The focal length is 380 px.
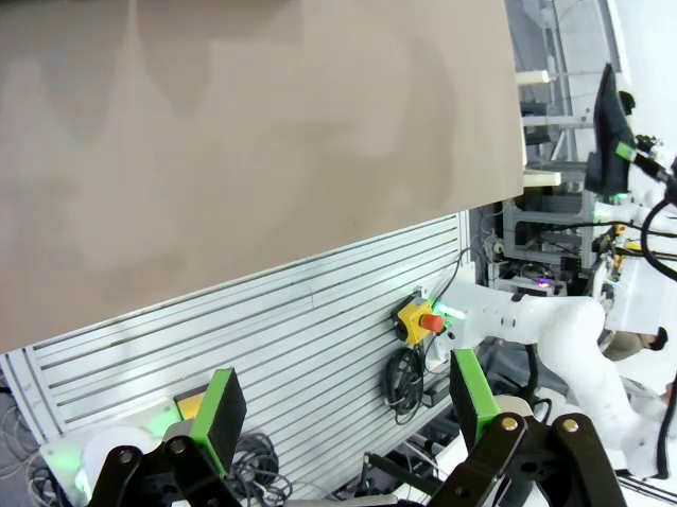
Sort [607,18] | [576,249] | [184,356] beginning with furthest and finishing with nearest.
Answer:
[607,18], [576,249], [184,356]

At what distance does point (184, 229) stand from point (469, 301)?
688mm

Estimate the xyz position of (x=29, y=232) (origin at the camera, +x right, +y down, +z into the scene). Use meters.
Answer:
(-0.297, -0.021, 0.284)

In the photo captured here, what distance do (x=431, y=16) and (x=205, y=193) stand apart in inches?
21.00

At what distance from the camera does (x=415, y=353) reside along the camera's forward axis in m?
0.880

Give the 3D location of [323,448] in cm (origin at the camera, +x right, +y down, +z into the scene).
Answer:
(-3.4, 42.6, 77.2)

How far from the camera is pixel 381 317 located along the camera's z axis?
82.5 centimetres

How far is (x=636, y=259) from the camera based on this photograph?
2.161 meters

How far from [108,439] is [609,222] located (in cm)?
253.9

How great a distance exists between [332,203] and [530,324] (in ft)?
1.748

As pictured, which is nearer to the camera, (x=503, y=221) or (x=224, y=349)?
(x=224, y=349)

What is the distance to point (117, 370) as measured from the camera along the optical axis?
18.96 inches

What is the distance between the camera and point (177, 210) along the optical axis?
0.387 m

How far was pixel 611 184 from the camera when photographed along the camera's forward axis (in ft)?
2.001

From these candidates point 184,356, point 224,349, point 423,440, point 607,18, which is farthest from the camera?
point 607,18

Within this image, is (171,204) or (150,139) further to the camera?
(171,204)

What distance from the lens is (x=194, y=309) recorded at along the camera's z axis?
556 millimetres

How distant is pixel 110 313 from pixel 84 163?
0.508 feet

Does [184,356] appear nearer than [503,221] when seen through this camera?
Yes

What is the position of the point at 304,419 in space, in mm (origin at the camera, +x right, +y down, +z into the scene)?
(-70, 334, 726)

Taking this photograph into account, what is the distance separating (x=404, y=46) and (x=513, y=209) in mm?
2127

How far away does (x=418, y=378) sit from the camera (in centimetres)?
89.5

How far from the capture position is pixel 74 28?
274mm
